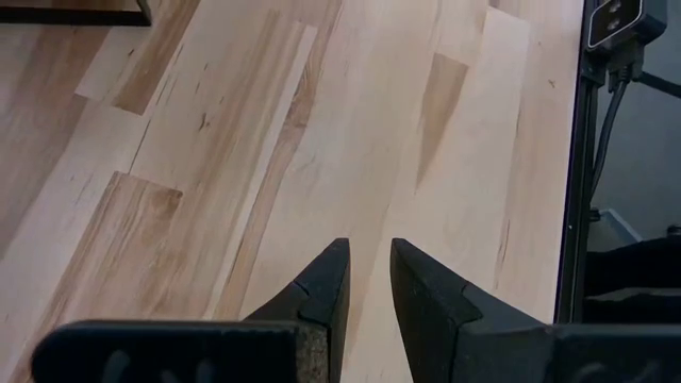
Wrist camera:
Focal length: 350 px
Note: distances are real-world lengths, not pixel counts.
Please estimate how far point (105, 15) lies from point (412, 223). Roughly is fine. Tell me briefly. The estimated distance from point (412, 223) to point (105, 15) is 25 cm.
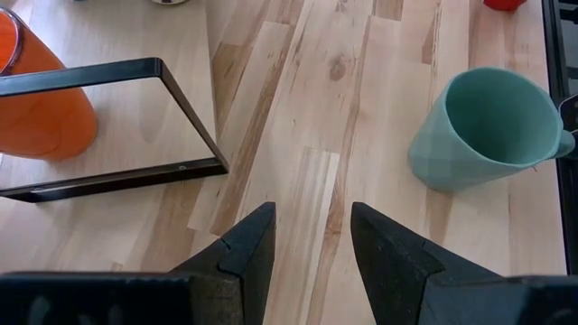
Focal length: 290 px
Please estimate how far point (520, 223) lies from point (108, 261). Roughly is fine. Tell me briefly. The estimated distance from point (108, 261) to point (520, 223) is 40 cm.
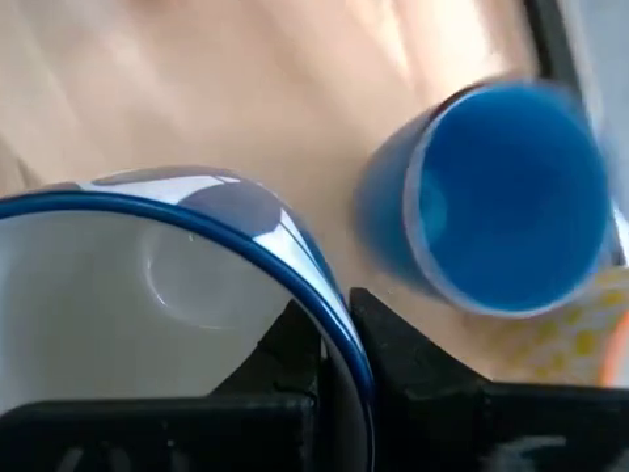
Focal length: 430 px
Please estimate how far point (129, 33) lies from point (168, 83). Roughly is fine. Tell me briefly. The estimated distance from point (168, 83) to point (129, 33) is 3 cm.
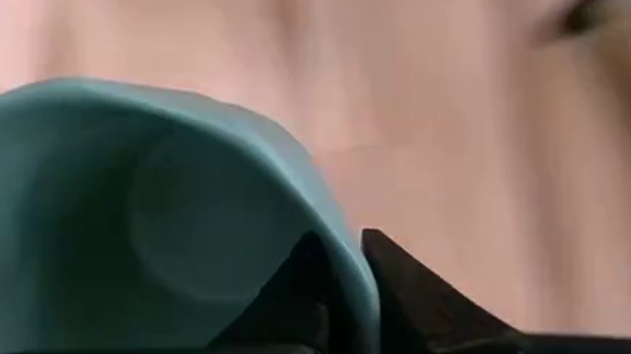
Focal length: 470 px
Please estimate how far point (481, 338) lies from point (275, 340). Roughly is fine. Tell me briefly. The estimated distance from point (275, 340) to point (481, 338) is 3 cm.
